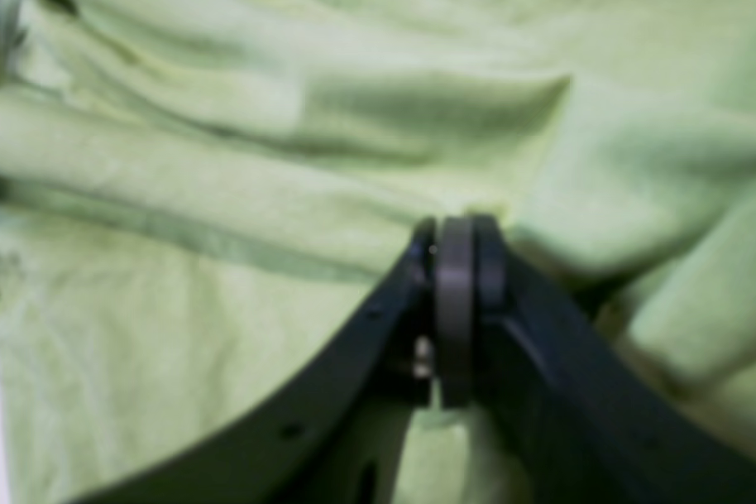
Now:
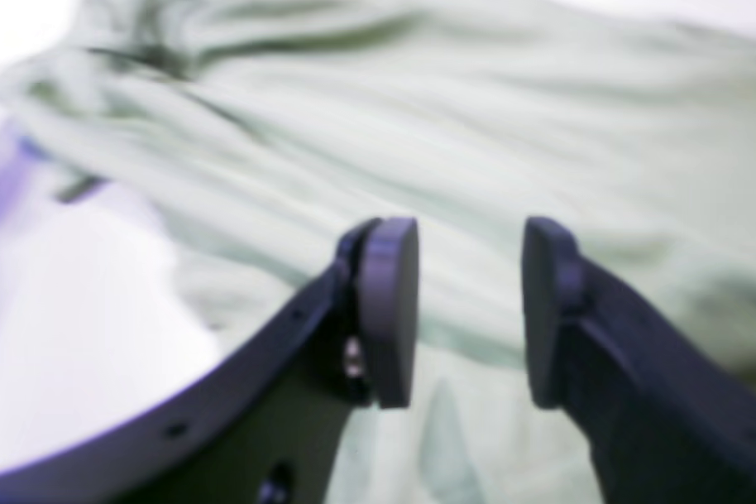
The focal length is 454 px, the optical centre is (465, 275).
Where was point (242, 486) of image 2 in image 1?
on the gripper
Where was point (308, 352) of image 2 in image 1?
on the gripper
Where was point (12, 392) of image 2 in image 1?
out of view
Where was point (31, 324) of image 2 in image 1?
out of view
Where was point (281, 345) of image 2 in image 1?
on the gripper
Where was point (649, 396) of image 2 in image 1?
on the gripper
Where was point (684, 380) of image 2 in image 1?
on the gripper
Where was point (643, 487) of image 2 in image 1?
on the gripper
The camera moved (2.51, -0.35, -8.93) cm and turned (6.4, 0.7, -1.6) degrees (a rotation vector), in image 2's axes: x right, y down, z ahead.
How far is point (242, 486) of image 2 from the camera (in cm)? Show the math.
Same point in image 1: it moves with the camera, so can't triangulate
Depth by eye ≈ 6.1 cm
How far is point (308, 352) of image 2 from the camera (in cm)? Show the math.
Same point in image 1: it moves with the camera, so can't triangulate
Depth by eye ≈ 7.5 cm
